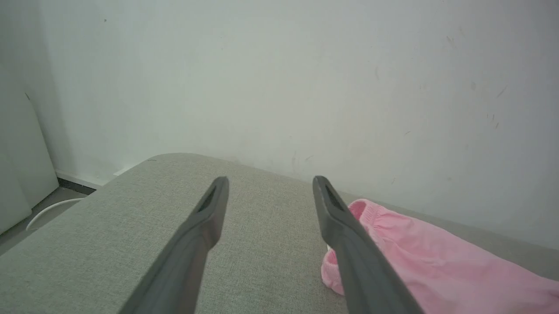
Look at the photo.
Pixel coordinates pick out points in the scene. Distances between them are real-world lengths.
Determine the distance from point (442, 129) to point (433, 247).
14.0 inches
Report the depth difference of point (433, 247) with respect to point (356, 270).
7.0 inches
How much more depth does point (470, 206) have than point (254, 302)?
14.1 inches
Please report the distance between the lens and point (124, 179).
14.1 inches
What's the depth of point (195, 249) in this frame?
2.8 inches
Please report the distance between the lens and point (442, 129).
19.2 inches
